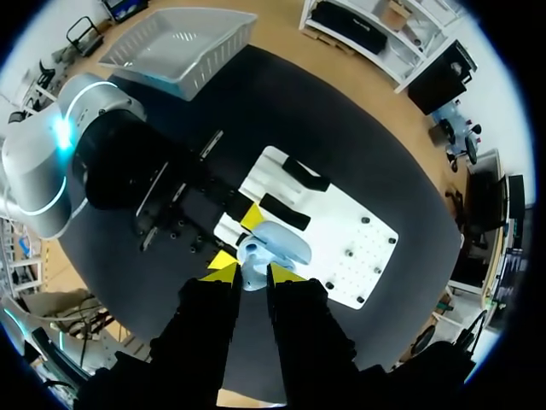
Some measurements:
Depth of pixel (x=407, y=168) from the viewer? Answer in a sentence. From the viewpoint of this photo, pixel (x=407, y=168) is 0.288 m away.
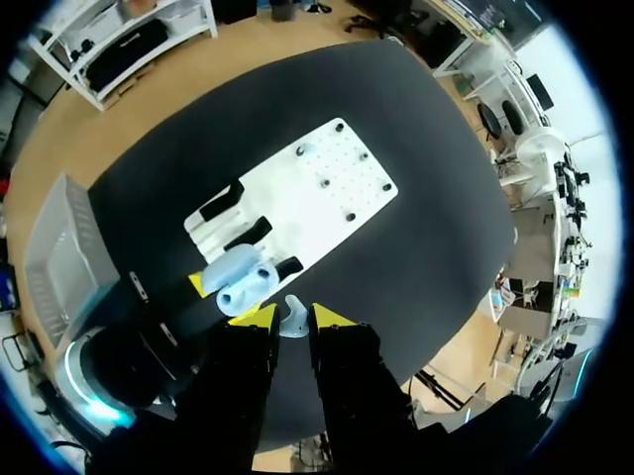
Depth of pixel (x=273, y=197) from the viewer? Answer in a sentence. From the viewpoint of this photo, pixel (x=273, y=197) is 0.288 m away.
